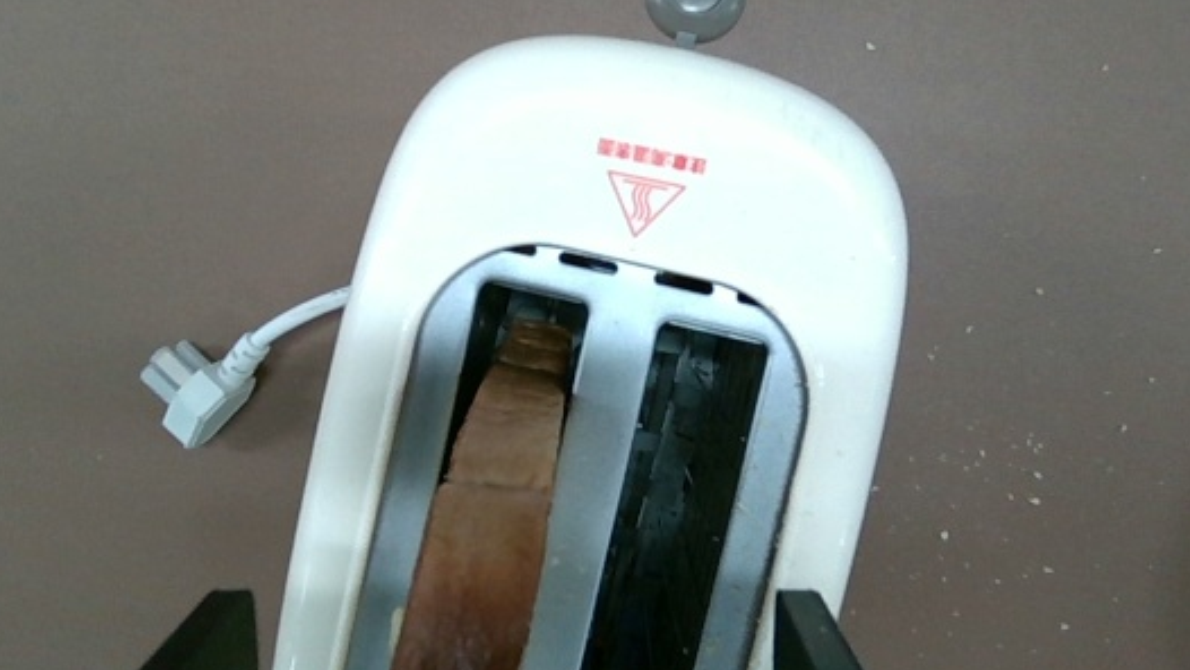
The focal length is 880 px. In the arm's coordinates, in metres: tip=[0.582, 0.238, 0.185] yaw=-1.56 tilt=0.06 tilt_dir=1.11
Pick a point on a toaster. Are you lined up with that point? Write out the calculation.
Toaster: pixel (817, 213)
Going straight down, the gripper lands at: (517, 608)
Gap right in the picture ≈ 0.064 m
Gap up in the picture ≈ 0.072 m
Picture right, in the arm's axes = (cos(yaw), sin(yaw)) = (cos(-1.56), sin(-1.56)) = (0.011, -1.000)
Picture up, in the arm's axes = (-sin(yaw), cos(yaw)) = (1.000, 0.011)
Move = gap right · picture right + gap up · picture up = 0.064 · (0.011, -1.000) + 0.072 · (1.000, 0.011) = (0.073, -0.063) m
New position = tip + move = (0.582, 0.238) + (0.073, -0.063) = (0.655, 0.175) m
Length of the move = √(0.073² + (-0.063)²) = 0.096 m
Lined up (within 0.02 m)? 0.096 ≥ 0.02, so no
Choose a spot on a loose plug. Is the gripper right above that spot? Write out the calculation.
Loose plug: pixel (191, 390)
Going straight down, the gripper lands at: (517, 608)
Gap right in the picture ≈ -0.147 m
Gap up in the picture ≈ 0.011 m
Picture right, in the arm's axes = (cos(yaw), sin(yaw)) = (cos(-1.56), sin(-1.56)) = (0.011, -1.000)
Picture up, in the arm's axes = (-sin(yaw), cos(yaw)) = (1.000, 0.011)
Move = gap right · picture right + gap up · picture up = -0.147 · (0.011, -1.000) + 0.011 · (1.000, 0.011) = (0.009, 0.147) m
New position = tip + move = (0.582, 0.238) + (0.009, 0.147) = (0.591, 0.385) m
Length of the move = √(0.009² + 0.147²) = 0.147 m
Lined up (within 0.02 m)? 0.147 ≥ 0.02, so no
